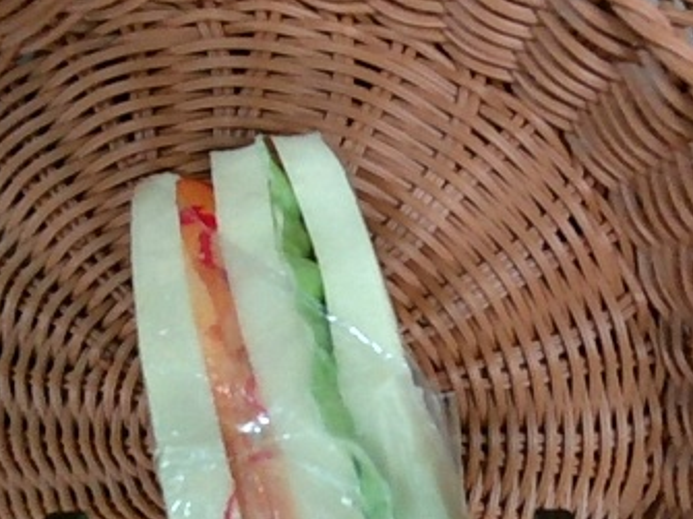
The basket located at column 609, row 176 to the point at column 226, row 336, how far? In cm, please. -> About 10.0 centimeters, straight-line.
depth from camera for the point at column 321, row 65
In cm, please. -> Estimated at 19.6 centimeters.
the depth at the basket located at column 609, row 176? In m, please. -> I'd estimate 0.189 meters.
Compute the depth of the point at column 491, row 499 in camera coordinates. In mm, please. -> About 210 millimeters from the camera.
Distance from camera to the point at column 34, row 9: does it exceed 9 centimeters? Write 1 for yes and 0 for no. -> 1
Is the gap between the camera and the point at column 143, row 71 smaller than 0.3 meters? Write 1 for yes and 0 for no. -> 1
